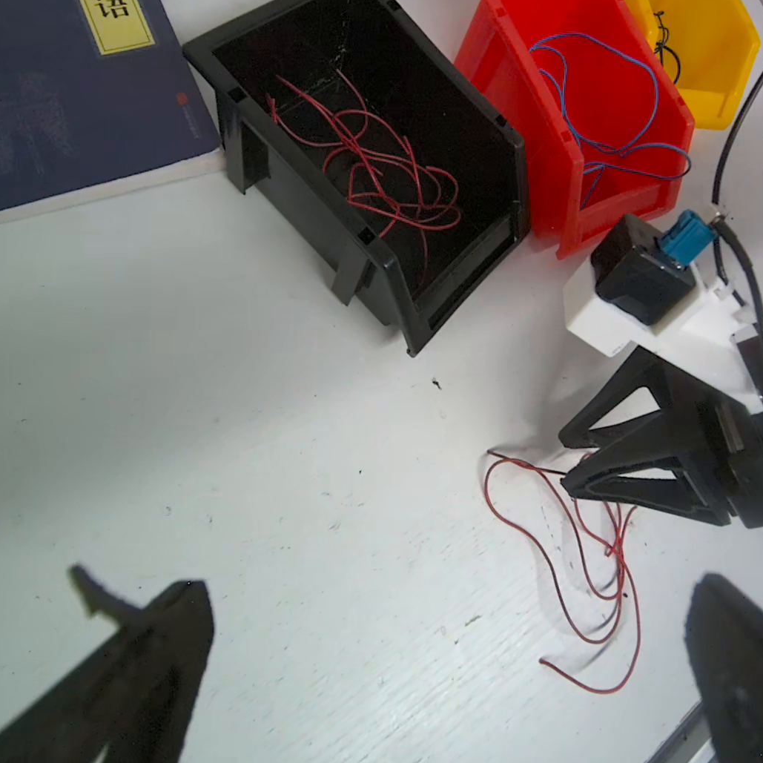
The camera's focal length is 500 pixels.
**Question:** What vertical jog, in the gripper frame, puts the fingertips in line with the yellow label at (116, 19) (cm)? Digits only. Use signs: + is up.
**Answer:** 10.3

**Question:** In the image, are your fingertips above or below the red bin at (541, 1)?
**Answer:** Below

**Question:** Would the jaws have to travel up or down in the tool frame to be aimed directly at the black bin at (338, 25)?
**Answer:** up

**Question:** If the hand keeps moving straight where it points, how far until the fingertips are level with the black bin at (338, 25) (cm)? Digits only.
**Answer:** 29.2

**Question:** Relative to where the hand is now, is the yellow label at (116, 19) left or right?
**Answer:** left

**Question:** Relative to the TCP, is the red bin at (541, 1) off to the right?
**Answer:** Yep

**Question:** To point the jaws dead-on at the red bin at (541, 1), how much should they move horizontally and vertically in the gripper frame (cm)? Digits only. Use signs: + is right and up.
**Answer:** 6.7, 11.7

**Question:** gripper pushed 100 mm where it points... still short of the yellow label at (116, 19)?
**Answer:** Yep

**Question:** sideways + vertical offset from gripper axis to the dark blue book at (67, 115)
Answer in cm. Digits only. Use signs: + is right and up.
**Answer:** -21.4, 5.7

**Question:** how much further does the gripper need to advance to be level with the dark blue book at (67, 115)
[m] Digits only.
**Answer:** 0.234

